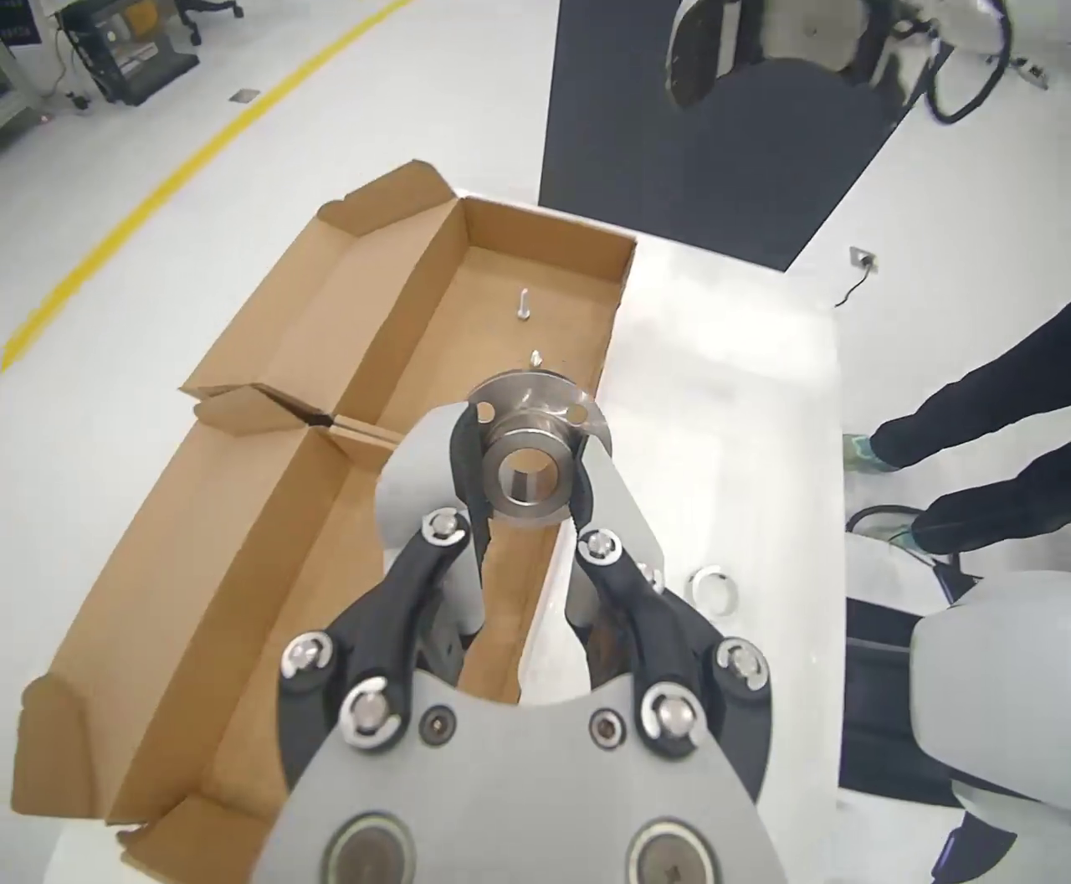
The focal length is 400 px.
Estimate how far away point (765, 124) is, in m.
0.814
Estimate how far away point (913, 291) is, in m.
1.599
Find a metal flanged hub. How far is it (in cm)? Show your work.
Pixel: (537, 418)
Edge pixels: (531, 370), (557, 521)
Size in the image = sqrt((557 - 531)^2 + (521 - 370)^2) = 153 px
True size: about 5.0 cm
Depth = focal length * true size / size in the image = 400 * 5.0 / 153 = 13.1 cm
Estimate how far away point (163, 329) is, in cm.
127.2
